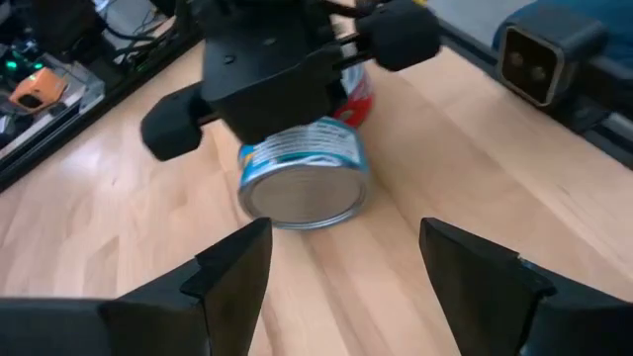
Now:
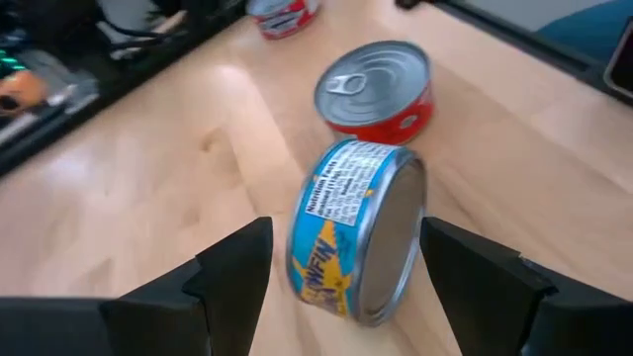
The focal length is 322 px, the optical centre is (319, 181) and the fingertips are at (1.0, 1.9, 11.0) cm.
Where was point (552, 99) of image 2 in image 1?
[465, 92]
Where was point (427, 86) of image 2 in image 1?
[361, 84]
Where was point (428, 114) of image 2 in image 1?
[366, 109]
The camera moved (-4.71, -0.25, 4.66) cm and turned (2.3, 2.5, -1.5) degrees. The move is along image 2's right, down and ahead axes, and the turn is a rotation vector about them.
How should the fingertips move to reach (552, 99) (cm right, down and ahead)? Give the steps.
Same point in image 1: (465, 92)
Lens distortion: small
Corrected for the turn = (465, 92) rotated by (-2.3, -2.5, 1.5) degrees = (449, 111)
Parallax in x = 449 - 552 = -103 px
Pixels from centre = 449 - 319 = 130 px
Depth = (focal length * move right - pixels from centre * move ahead) / parallax = (322 * (-4.71) - 130 * 4.66) / (-103) = (-1516.62 - 605.8) / (-103) = -2122.42 / (-103) = 20.6 cm
Right of the camera ≈ 15.1 cm
Down from the camera ≈ -5.4 cm
From the fingertips = (right, down, depth) - fingertips = (15.1, -5.4, 20.6) - (1.0, 1.9, 11.0) = (14.1, -7.3, 9.6) cm
Between the fingers? no
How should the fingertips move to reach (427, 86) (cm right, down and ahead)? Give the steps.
Same point in image 1: (361, 84)
Lens distortion: small
Corrected for the turn = (361, 84) rotated by (-2.3, -2.5, 1.5) degrees = (349, 99)
Parallax in x = 349 - 427 = -78 px
Pixels from centre = 349 - 319 = 30 px
Depth = (focal length * move right - pixels from centre * move ahead) / parallax = (322 * (-4.71) - 30 * 4.66) / (-78) = (-1516.62 - 139.8) / (-78) = -1656.42 / (-78) = 21.2 cm
Right of the camera ≈ 7.3 cm
Down from the camera ≈ -6.3 cm
From the fingertips = (right, down, depth) - fingertips = (7.3, -6.3, 21.2) - (1.0, 1.9, 11.0) = (6.3, -8.2, 10.2) cm
Between the fingers? no
